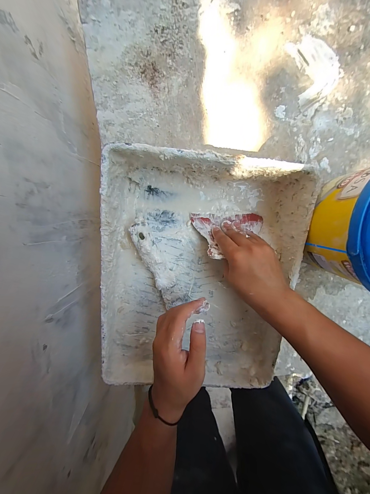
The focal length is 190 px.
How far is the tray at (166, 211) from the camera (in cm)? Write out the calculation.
Opposite edges: (209, 150), (209, 385)
Actual size ≈ 37.3 cm
Size in pixels = 385 − 150 = 235 px
Distance from the camera = focal length × actual size ÷ size in pixels = 190 × 37.3 ÷ 235 = 30.2 cm
